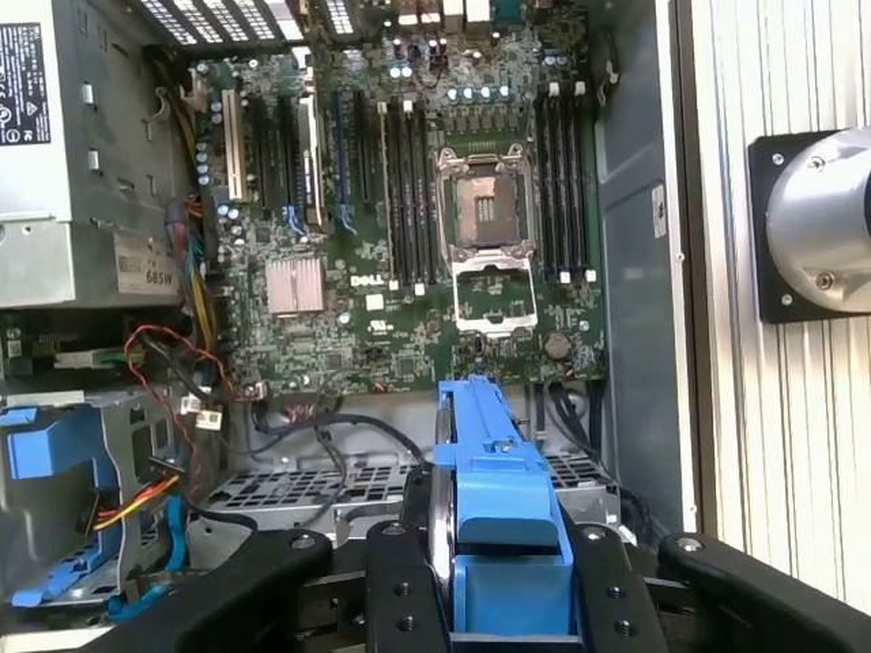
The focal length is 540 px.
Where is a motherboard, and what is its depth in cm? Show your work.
Location: (398, 166)
Endpoints: (214, 202), (595, 184)
Span in the image = √((595 − 214)² + (202 − 184)²) = 381 px
Real span ≈ 31.1 cm
Distance = focal length × real span / span in the image = 540 × 31.1 / 381 = 44.1 cm
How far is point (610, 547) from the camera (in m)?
0.105
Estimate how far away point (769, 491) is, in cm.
47.0
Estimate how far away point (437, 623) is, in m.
0.081
